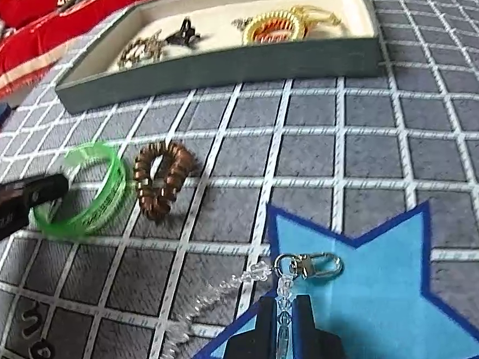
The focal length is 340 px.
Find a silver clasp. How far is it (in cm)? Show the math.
Location: (324, 265)
Edges: (274, 266), (343, 266)
Size in pixels = 343 − 274 = 69 px
Physical size ≈ 3.3 cm
Distance = focal length × physical size ÷ size in pixels = 340 × 3.3 ÷ 69 = 16.3 cm
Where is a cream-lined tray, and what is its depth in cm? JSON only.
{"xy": [345, 49], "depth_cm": 21.5}
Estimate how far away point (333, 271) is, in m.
0.152
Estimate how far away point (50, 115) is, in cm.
28.7
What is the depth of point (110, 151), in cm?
21.9
